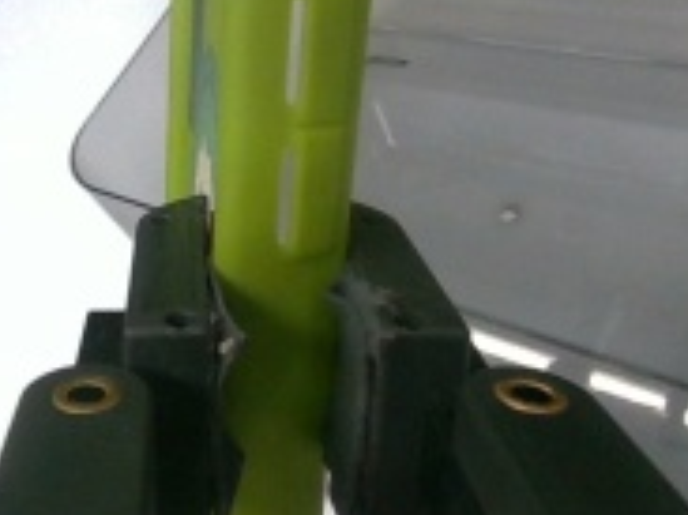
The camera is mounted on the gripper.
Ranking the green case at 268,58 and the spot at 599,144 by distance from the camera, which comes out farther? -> the spot at 599,144
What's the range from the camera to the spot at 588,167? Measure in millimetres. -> 328 millimetres from the camera.
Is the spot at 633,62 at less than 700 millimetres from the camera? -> yes
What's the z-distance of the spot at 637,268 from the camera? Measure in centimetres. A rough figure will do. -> The camera is 30 centimetres from the spot at 637,268.
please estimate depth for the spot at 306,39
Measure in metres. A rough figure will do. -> Somewhere near 0.08 metres.
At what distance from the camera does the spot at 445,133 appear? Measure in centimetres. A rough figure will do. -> Maybe 35 centimetres.
